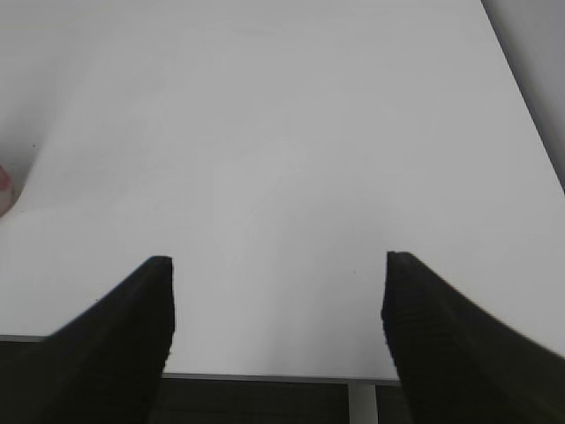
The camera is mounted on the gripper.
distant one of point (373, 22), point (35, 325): Point (373, 22).
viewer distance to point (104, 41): 56.4 centimetres.
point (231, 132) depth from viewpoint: 47.4 centimetres.
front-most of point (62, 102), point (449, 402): Point (449, 402).
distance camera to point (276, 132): 47.5 centimetres.
